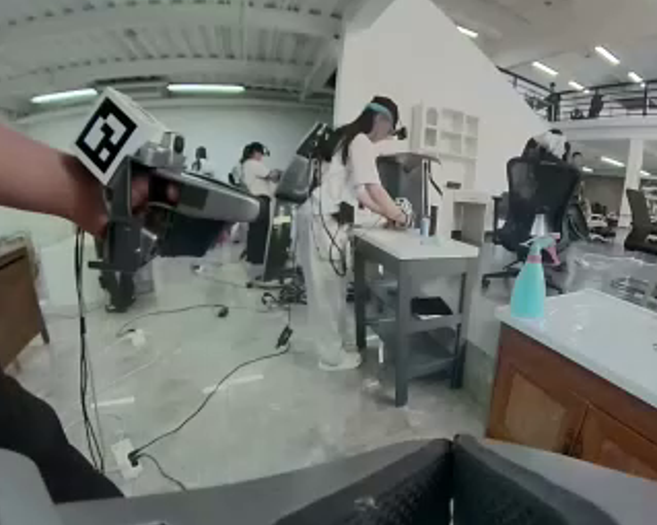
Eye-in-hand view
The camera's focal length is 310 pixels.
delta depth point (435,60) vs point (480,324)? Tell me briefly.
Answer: Point (435,60) is farther by 7.1 feet.
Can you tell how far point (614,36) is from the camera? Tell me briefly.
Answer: It's 13.6 feet away.
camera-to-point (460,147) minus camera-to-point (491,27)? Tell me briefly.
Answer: Approximately -6.4 feet.
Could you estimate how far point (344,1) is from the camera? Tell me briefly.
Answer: Looks like 9.5 feet.
